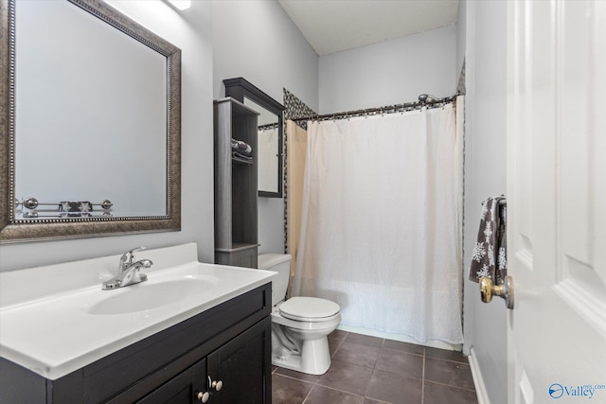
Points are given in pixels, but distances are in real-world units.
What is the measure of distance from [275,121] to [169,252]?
145cm

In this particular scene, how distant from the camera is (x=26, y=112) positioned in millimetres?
915

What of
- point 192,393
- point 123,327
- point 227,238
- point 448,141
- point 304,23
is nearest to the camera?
point 123,327

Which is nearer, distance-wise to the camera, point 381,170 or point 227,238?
point 227,238

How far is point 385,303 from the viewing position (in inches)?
95.2

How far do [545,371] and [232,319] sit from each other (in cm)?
89

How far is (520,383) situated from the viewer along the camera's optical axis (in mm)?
541

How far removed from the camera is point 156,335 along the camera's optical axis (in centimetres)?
76

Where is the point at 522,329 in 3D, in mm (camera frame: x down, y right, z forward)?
(226, 388, 516)

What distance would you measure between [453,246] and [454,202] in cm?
34

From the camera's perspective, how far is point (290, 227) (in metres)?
2.73

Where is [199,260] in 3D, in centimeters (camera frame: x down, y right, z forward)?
(31, -55, 154)

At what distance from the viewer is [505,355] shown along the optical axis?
3.75 ft

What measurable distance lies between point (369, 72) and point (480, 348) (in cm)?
272

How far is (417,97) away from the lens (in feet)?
9.82

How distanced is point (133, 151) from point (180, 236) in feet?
1.45

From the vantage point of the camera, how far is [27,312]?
2.70ft

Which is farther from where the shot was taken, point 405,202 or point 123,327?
point 405,202

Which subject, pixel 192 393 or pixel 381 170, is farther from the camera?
pixel 381 170

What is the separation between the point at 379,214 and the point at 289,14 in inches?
79.6

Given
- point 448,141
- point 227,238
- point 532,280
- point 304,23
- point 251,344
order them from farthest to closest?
point 304,23, point 448,141, point 227,238, point 251,344, point 532,280

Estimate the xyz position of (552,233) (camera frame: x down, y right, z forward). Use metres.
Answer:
(0.04, 0.34, 0.39)

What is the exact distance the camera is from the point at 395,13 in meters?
2.66
